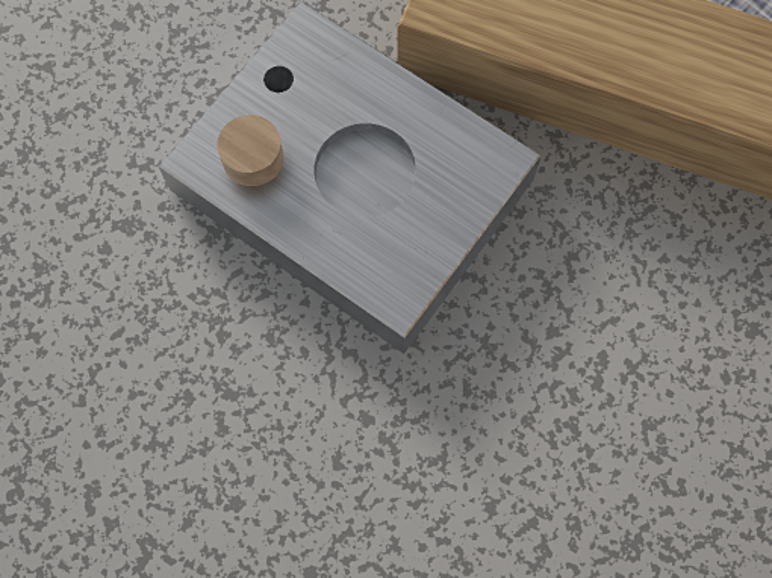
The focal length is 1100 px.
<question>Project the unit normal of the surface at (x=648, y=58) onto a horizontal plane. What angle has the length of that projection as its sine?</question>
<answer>0°</answer>
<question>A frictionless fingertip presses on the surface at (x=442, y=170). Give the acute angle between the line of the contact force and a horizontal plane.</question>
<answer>90°</answer>
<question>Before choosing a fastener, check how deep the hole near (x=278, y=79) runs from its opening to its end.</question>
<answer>0.013 m</answer>
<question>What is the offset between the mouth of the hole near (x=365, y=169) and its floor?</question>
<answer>0.005 m</answer>
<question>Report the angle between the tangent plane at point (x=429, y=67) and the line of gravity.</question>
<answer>0°</answer>
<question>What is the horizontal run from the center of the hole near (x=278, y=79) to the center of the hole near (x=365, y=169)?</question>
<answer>0.037 m</answer>
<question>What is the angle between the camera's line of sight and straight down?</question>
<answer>18°</answer>
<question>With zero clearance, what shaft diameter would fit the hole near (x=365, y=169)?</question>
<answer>0.028 m</answer>
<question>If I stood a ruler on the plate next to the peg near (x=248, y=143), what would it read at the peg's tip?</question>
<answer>0.009 m</answer>
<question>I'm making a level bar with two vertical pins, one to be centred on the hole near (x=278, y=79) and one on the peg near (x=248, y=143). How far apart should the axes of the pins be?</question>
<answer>0.025 m</answer>
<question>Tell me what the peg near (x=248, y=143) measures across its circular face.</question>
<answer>0.017 m</answer>
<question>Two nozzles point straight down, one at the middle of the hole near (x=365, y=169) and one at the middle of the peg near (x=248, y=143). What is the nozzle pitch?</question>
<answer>0.031 m</answer>
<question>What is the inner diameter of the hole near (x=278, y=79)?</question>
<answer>0.008 m</answer>
